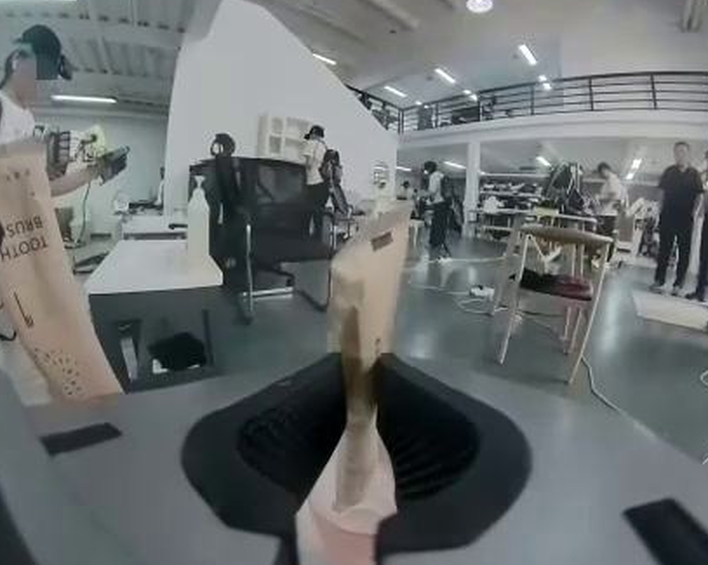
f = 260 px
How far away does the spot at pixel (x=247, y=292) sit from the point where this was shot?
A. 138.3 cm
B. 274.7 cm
A. 138.3 cm
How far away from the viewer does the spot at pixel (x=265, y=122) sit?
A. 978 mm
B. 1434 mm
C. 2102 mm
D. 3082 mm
D. 3082 mm
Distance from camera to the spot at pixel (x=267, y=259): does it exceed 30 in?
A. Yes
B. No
A. Yes
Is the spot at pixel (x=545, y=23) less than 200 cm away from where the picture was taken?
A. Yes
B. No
B. No
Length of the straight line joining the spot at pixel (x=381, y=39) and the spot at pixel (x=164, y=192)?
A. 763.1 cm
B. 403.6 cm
A. 763.1 cm
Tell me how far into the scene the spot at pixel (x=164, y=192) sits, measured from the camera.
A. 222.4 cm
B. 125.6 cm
A. 222.4 cm
